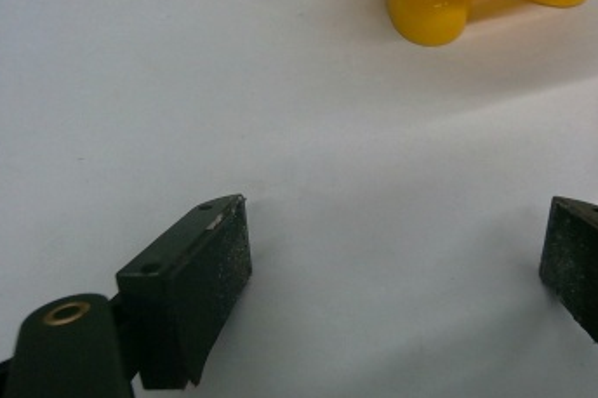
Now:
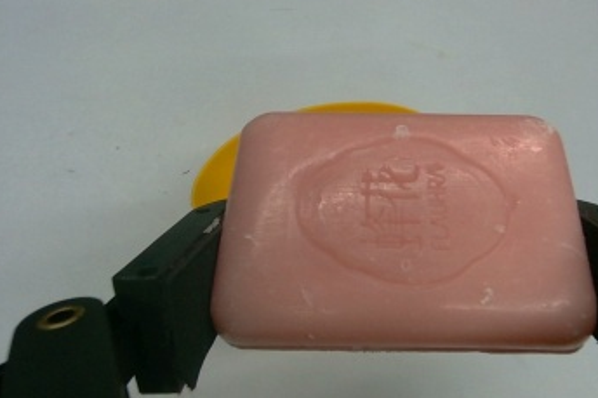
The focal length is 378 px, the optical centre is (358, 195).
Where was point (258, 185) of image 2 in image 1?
moved
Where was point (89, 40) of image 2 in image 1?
out of view
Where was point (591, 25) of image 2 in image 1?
out of view
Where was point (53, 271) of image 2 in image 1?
[125, 62]
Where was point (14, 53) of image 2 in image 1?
out of view
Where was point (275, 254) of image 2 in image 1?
moved
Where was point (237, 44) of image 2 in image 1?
out of view
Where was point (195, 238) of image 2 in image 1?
on the gripper
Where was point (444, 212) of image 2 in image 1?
out of view
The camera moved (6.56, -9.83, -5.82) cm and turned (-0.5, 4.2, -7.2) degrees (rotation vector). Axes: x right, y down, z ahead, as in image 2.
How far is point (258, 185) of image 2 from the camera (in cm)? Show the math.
Match in image 1: it moved, so can't triangulate
Depth ~ 7.4 cm
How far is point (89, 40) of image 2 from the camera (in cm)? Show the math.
Match in image 1: out of view, so can't triangulate
Depth ~ 25.8 cm
